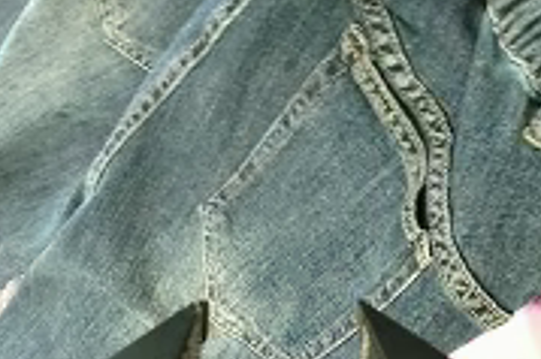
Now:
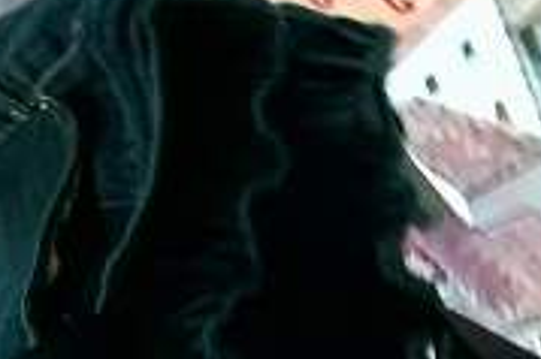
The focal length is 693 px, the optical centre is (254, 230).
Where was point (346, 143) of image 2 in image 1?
out of view
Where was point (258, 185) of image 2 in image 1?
out of view
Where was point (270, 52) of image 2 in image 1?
out of view
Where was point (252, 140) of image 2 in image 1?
out of view
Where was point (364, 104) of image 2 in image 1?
out of view
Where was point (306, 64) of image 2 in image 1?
out of view
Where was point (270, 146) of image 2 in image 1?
out of view
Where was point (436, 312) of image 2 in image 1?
on the gripper
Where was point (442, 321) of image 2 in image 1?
on the gripper
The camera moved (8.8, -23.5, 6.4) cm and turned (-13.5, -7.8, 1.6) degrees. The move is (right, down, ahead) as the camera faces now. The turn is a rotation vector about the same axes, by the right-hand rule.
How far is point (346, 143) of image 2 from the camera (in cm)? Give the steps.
Match in image 1: out of view, so can't triangulate
Depth by eye ≈ 16.6 cm
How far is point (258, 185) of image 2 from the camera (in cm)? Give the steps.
Match in image 1: out of view, so can't triangulate
Depth by eye ≈ 16.3 cm
